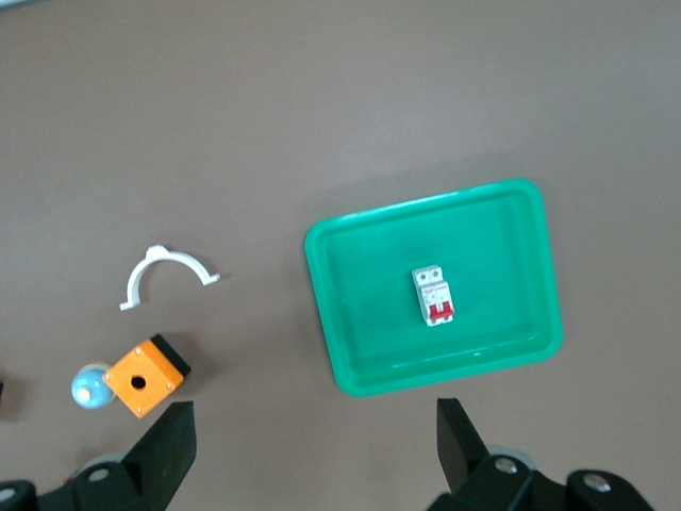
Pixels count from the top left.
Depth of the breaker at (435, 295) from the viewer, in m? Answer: That's 0.540m.
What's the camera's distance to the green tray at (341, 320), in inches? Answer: The green tray at (341, 320) sits about 24.0in away.
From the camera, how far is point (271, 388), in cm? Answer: 63.0cm.
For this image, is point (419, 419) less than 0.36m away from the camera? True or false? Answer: false
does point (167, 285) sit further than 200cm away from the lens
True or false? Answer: false
